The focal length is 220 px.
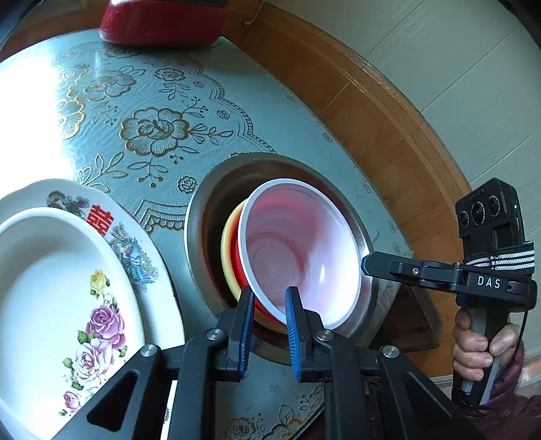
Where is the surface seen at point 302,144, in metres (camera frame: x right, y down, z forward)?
(0.053, -0.127, 0.347)

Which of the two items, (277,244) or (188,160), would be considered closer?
(277,244)

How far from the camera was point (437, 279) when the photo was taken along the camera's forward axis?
0.355ft

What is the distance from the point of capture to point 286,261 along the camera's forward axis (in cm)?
18.6

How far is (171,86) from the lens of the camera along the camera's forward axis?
0.270m

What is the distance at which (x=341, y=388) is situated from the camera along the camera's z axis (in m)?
0.047

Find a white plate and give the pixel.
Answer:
[48, 296]

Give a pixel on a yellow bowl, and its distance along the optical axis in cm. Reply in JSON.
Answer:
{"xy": [229, 243], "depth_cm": 13.1}

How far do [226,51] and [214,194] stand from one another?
53.9cm

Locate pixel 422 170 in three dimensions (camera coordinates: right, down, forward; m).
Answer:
(0.710, -0.245, 0.819)

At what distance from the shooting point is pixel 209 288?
0.373 ft

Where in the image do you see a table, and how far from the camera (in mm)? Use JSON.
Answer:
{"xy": [137, 105], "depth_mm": 219}

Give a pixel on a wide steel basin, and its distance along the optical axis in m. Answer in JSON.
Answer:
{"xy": [200, 218], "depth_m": 0.130}

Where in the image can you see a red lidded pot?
[162,20]

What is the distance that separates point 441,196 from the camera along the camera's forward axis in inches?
30.84

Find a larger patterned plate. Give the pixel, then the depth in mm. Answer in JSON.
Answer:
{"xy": [129, 243], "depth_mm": 113}

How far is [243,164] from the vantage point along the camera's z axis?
168mm

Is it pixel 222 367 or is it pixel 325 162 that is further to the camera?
pixel 325 162

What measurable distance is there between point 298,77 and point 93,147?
1.244 m

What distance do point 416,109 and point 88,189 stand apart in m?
1.124

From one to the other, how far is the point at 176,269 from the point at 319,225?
0.130m

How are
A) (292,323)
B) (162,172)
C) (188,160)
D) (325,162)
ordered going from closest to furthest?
(292,323), (162,172), (188,160), (325,162)

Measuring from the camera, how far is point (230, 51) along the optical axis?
458 mm
